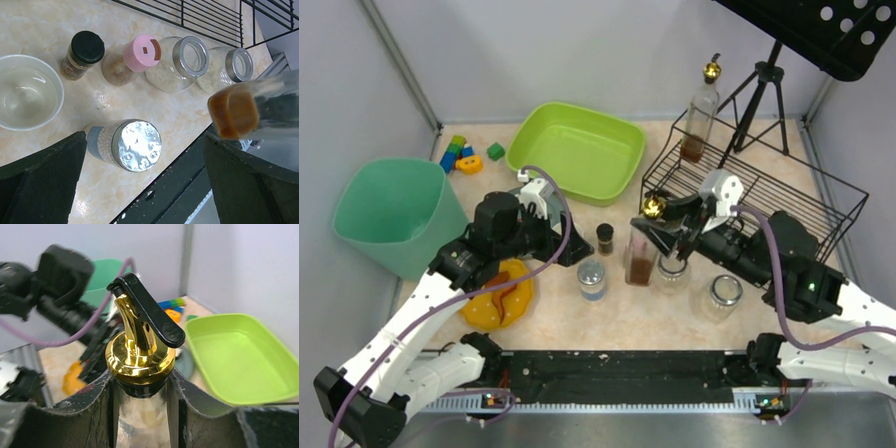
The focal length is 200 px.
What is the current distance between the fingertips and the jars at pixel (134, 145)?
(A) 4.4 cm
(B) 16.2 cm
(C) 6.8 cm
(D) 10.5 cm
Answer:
(C)
